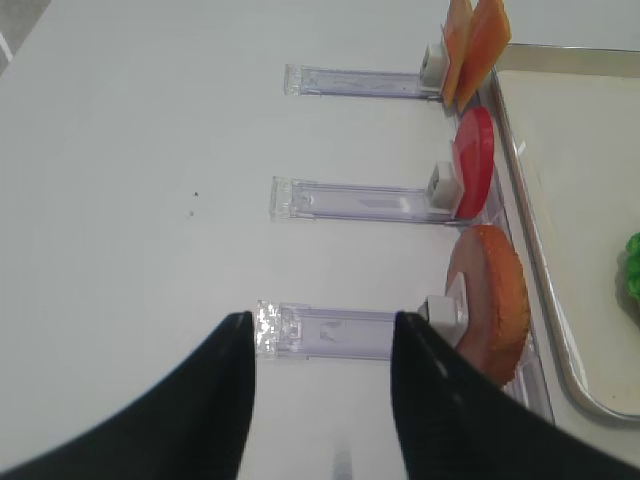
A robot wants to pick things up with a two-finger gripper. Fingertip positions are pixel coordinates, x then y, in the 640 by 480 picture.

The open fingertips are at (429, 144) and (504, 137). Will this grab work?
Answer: Yes

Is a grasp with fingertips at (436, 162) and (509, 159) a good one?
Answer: Yes

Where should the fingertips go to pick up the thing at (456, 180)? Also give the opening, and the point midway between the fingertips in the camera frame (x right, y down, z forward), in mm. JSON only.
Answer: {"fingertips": [[443, 147], [501, 175]], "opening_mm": 46, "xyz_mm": [110, -42, 360]}

